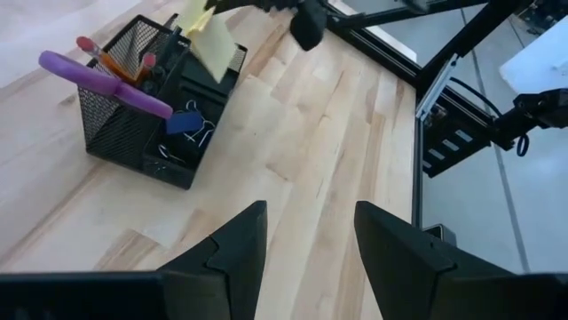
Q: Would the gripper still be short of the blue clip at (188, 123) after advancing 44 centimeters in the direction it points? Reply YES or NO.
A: NO
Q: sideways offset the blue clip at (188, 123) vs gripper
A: Left 11.9 centimeters
